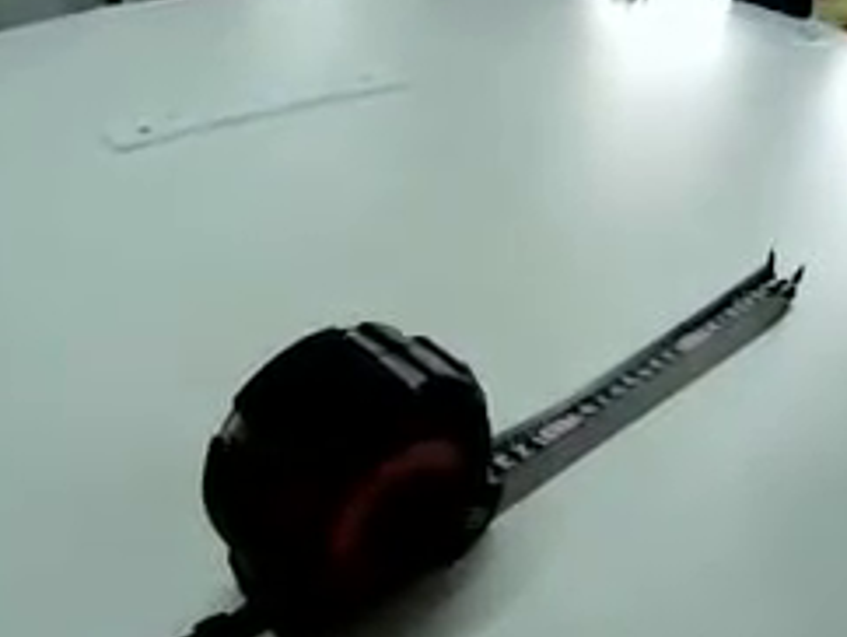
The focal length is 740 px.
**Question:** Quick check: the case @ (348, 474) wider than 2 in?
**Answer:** yes

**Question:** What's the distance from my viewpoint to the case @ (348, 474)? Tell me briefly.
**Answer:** 7.0 in or so.

